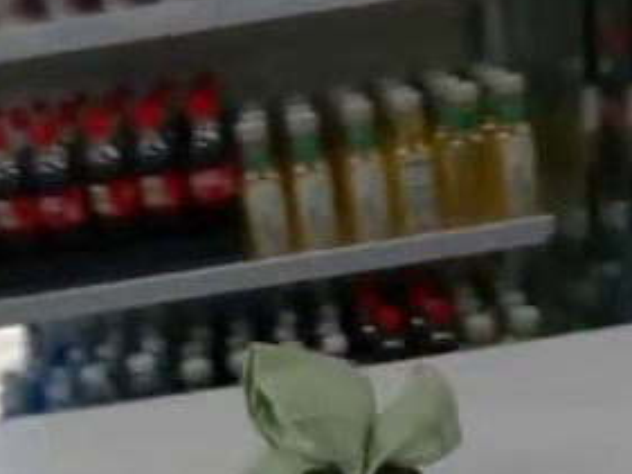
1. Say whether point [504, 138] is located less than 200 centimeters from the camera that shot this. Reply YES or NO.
YES
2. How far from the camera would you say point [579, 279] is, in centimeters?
103.6 centimeters
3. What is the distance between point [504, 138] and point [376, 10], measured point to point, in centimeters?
39.6 centimeters
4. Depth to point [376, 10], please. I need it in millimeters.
1314 millimeters
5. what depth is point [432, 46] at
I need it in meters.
1.341 meters
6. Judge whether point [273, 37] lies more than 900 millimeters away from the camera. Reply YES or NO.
YES
